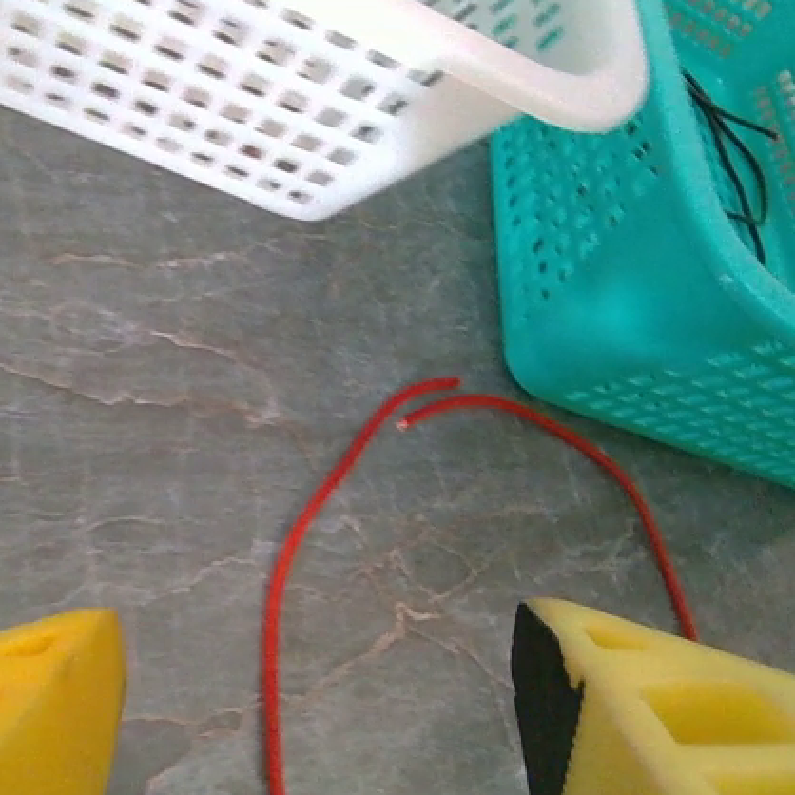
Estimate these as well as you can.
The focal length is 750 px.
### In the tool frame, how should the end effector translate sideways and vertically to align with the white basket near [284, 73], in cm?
Shift 0.8 cm to the left and 5.8 cm up.

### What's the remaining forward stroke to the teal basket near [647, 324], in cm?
About 11.8 cm along the axis.

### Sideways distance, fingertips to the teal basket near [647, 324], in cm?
About 8.9 cm to the right, I think.

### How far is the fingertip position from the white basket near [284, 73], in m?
Close to 0.127 m.

